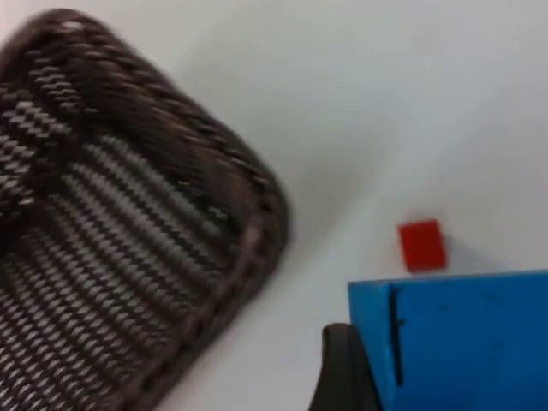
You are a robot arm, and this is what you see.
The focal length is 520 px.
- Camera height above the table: 40.0 cm
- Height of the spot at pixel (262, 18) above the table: 0.0 cm
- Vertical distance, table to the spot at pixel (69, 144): 1.6 cm
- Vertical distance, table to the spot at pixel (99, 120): 1.7 cm
